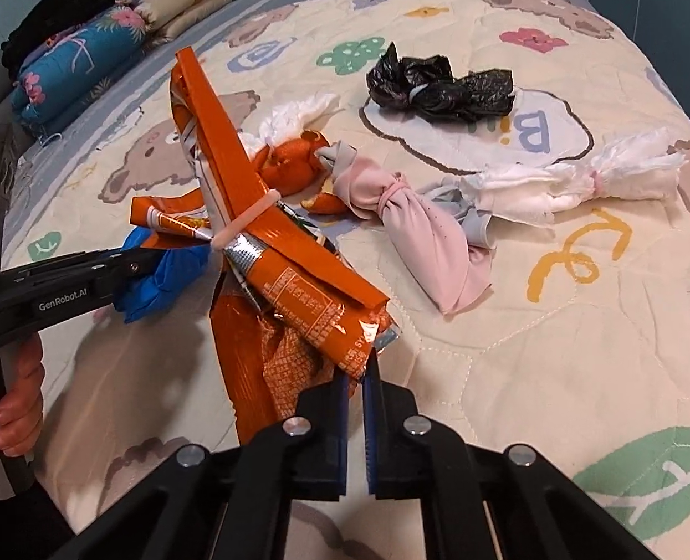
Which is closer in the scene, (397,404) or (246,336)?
(397,404)

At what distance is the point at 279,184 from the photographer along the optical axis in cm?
24.6

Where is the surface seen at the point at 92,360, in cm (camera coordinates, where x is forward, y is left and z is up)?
(20.6, 19.7, -6.4)

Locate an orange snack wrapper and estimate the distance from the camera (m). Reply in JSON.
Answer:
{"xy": [286, 267], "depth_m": 0.109}

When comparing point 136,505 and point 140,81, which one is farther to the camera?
point 140,81

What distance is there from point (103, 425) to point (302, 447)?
0.623 feet

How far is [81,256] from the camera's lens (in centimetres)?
18.8

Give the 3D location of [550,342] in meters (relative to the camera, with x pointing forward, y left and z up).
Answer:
(0.137, -0.096, -0.030)

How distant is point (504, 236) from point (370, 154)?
125 mm

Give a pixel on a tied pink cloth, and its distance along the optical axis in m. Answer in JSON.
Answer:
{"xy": [419, 234], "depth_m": 0.175}

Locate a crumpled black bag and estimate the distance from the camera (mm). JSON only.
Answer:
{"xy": [441, 87], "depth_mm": 230}

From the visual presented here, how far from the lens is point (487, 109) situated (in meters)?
0.217

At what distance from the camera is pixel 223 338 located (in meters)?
0.119

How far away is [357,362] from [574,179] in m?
0.162

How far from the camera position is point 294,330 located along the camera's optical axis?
0.109 metres

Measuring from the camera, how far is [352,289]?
11.0 centimetres

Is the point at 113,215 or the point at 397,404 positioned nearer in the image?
the point at 397,404

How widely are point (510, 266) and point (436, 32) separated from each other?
35.6 centimetres

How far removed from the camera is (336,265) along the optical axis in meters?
0.112

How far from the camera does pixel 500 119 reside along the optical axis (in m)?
0.225
